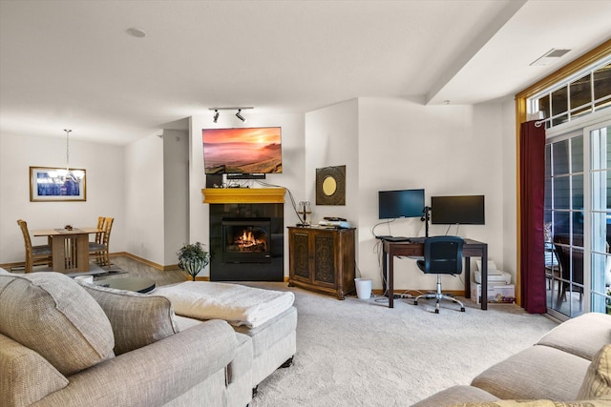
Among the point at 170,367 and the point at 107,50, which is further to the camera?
the point at 107,50

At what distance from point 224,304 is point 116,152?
281 inches

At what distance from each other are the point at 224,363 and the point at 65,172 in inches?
274

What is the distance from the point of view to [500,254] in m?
4.38

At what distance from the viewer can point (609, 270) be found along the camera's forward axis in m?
2.95

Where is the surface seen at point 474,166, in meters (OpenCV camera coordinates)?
(2.20, -0.49, 4.42)

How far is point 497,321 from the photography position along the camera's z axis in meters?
3.46

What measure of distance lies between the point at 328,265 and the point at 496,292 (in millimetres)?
2037

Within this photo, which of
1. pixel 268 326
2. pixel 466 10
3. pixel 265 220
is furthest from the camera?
pixel 265 220

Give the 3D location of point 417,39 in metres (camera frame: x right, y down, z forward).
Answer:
(0.98, -1.44, 2.97)

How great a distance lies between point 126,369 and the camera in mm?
1158

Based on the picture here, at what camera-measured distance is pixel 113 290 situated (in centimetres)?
155

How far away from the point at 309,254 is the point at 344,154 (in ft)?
4.78

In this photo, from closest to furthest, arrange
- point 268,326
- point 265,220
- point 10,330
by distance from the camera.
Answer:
point 10,330 < point 268,326 < point 265,220

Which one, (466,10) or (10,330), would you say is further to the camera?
(466,10)

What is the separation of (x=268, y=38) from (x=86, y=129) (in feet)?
16.4

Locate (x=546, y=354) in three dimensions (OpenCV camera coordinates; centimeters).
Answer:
(118, 74, 166)

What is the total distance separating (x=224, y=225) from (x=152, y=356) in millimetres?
4121

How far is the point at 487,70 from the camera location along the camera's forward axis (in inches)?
131

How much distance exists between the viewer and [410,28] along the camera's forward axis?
9.10 ft

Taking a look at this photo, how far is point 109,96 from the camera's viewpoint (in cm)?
441

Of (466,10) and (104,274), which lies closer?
(466,10)

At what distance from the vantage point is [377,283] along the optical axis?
14.9ft
